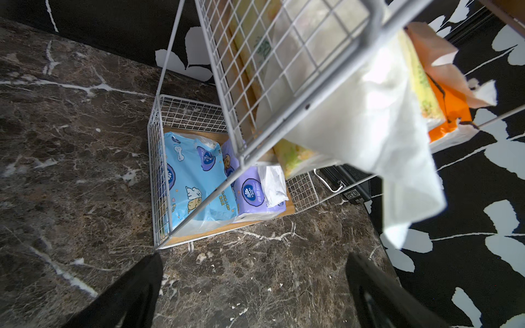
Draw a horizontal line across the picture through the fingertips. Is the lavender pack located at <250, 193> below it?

No.

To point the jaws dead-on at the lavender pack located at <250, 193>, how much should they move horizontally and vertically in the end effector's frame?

Left: 0.5 inches, down: 3.8 inches.

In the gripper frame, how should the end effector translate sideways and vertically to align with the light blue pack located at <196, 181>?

Left: 3.5 inches, down: 2.4 inches.

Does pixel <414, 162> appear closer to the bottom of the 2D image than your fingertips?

No.

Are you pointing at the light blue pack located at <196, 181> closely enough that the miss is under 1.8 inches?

No.

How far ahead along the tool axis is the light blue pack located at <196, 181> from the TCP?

6.5 inches.

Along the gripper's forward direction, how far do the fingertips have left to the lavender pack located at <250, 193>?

7.2 inches.

